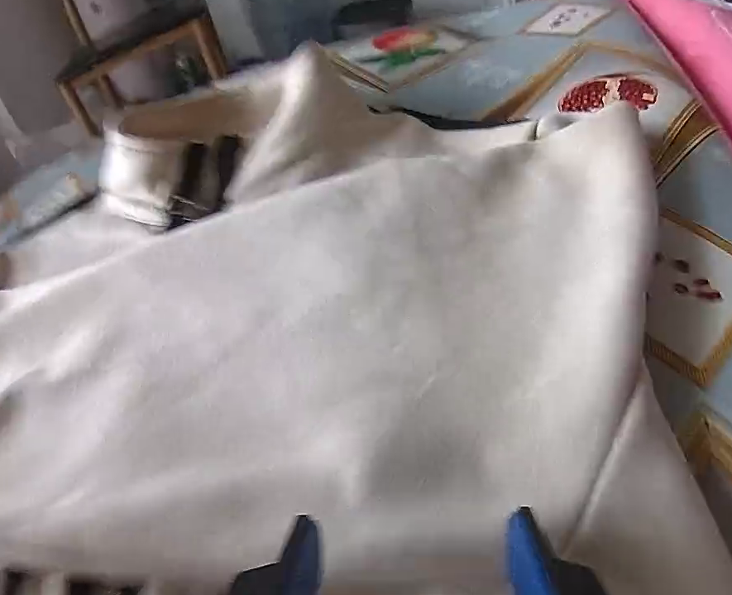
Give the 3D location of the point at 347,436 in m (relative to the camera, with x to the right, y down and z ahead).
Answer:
(-0.006, 0.042, 0.152)

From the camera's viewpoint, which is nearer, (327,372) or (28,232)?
(327,372)

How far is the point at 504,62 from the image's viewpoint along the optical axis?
347 mm

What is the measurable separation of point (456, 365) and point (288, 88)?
241 mm

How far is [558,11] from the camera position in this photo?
37.5 cm

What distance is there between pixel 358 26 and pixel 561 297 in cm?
148.1

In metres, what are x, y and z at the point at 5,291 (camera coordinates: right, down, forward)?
(-0.252, -0.018, 0.293)

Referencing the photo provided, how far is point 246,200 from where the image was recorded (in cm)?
28.7

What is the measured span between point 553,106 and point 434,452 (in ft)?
0.77

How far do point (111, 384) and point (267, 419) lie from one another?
3.11 inches

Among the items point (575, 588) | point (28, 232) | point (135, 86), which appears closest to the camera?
point (575, 588)

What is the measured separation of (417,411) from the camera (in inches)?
5.95

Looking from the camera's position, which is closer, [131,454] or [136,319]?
[131,454]

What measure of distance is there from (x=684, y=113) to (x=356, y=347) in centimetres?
23.2

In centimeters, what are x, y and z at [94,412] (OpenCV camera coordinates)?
(-11.3, 4.2, 18.5)

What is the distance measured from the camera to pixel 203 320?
0.650ft

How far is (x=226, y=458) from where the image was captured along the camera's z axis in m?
0.16

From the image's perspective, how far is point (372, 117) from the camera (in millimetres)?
313

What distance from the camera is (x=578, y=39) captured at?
32.7 cm

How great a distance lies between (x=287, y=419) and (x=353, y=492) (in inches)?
1.35

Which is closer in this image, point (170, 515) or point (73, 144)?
point (170, 515)

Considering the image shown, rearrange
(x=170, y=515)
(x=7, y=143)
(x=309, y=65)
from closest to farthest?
(x=170, y=515)
(x=309, y=65)
(x=7, y=143)

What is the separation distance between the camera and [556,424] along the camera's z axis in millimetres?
139
